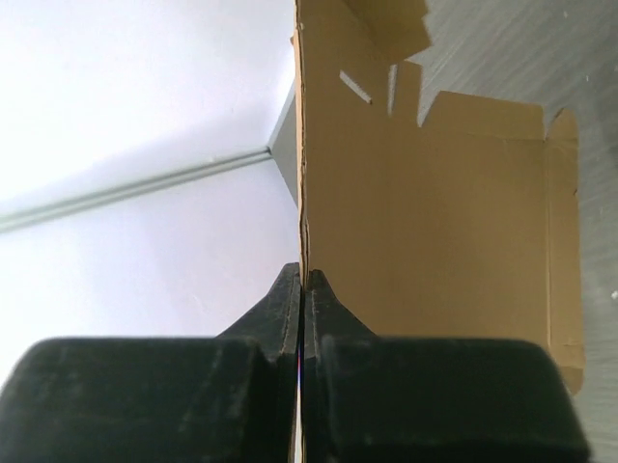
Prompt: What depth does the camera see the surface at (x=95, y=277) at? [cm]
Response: 81.8

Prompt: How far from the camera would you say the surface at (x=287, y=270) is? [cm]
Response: 14.1

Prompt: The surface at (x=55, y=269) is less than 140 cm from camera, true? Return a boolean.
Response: True

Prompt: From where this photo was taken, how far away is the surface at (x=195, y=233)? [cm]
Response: 91.7

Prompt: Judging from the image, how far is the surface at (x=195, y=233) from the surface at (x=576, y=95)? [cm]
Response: 79.1

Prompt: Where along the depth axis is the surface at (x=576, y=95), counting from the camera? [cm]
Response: 33.2

